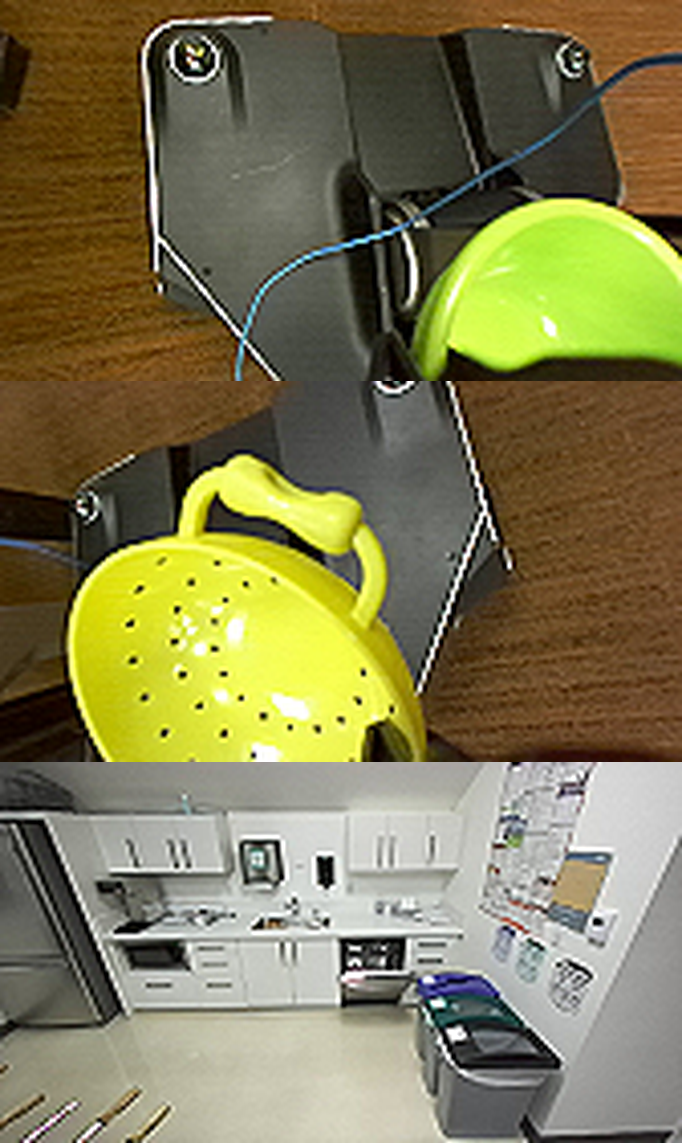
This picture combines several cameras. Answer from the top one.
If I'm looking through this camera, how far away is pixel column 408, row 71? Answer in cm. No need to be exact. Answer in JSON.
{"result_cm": 54}
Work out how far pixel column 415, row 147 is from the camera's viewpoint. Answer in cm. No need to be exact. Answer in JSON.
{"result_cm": 51}
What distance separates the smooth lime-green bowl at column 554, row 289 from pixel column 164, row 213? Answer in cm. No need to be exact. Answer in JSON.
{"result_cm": 35}
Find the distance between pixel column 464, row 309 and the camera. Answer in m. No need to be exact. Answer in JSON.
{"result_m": 0.14}
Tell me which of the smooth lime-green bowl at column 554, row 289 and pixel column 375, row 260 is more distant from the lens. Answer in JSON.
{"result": "pixel column 375, row 260"}
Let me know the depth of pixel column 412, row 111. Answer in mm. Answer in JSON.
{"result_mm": 526}
